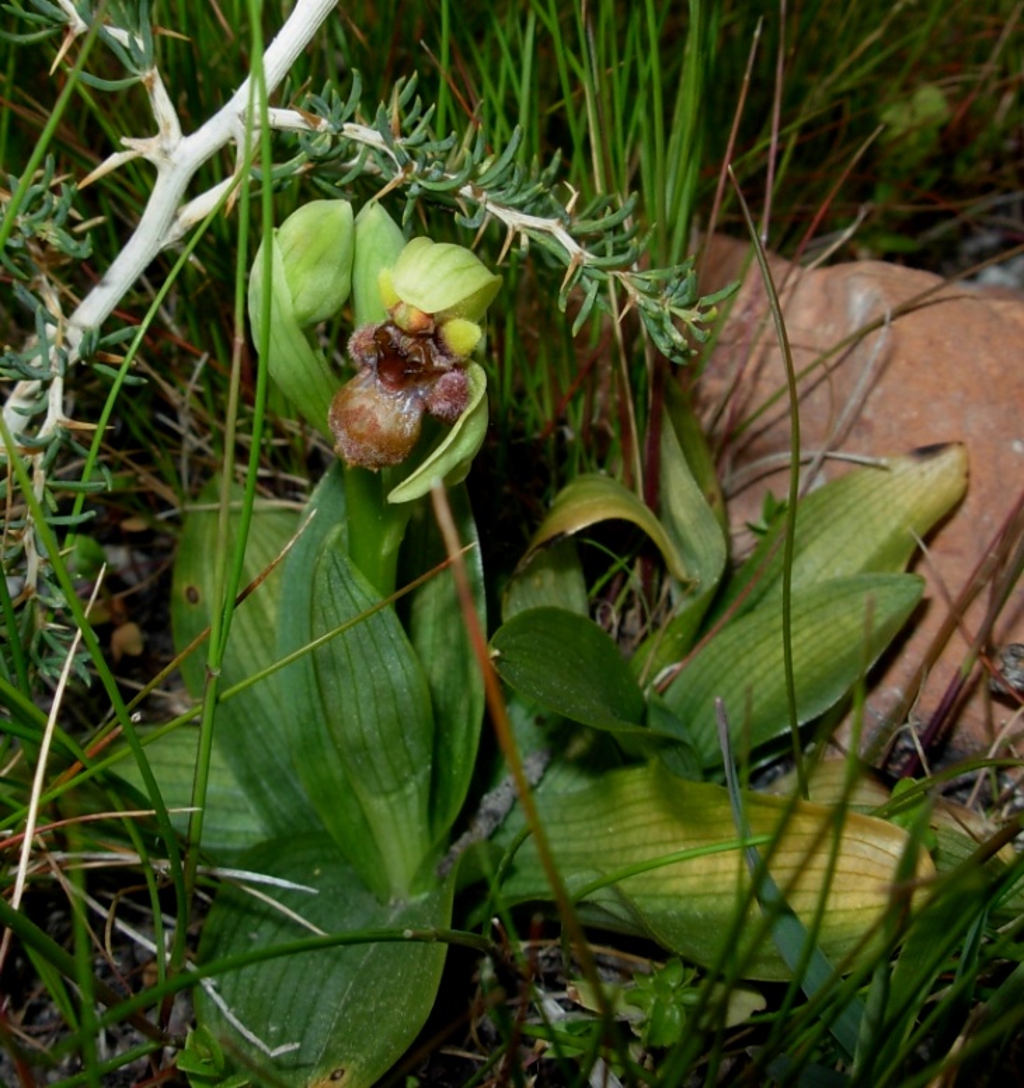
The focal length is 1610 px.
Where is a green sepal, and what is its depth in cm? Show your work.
Position in the image: (452, 446)
Opposite edges: (411, 501), (486, 375)
Size in pixels = √((486 − 411)² + (501 − 375)²) = 147 px
Real size ≈ 1.0 cm
Distance from the camera = focal length × real size ÷ size in pixels = 1610 × 1.0 ÷ 147 = 11.0 cm
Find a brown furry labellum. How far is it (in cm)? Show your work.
Position in the image: (394, 394)
Opposite edges: (345, 461), (438, 337)
Size in pixels = √((438 − 345)² + (461 − 337)²) = 155 px
Real size ≈ 1.1 cm
Distance from the camera = focal length × real size ÷ size in pixels = 1610 × 1.1 ÷ 155 = 11.4 cm
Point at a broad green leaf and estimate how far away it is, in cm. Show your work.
Position in the image: (706, 874)
Opposite edges: (525, 844), (929, 874)
Size in pixels = √((929 − 525)² + (874 − 844)²) = 405 px
Real size ≈ 3.1 cm
Distance from the camera = focal length × real size ÷ size in pixels = 1610 × 3.1 ÷ 405 = 12.3 cm
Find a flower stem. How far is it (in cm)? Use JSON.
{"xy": [375, 526], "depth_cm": 12.0}
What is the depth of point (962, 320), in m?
0.162
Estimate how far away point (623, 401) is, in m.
0.147
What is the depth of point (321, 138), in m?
0.115
